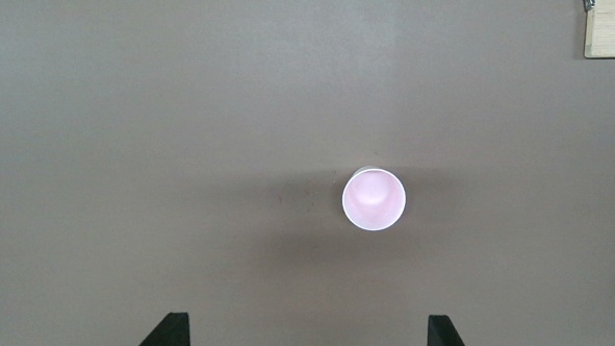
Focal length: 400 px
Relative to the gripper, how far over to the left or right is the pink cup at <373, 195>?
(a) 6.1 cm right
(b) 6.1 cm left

(a) 6.1 cm right

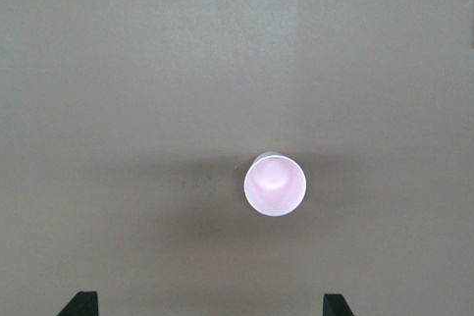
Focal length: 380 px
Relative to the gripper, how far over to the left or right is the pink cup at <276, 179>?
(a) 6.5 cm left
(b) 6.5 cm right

(b) 6.5 cm right

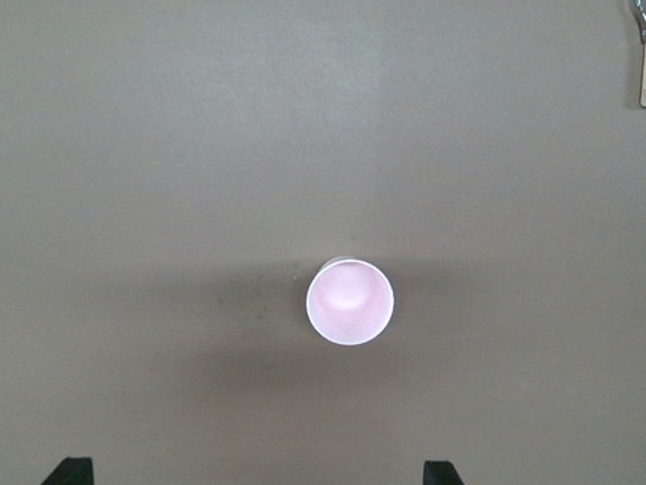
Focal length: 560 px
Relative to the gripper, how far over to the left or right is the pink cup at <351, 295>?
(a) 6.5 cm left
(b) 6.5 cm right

(b) 6.5 cm right

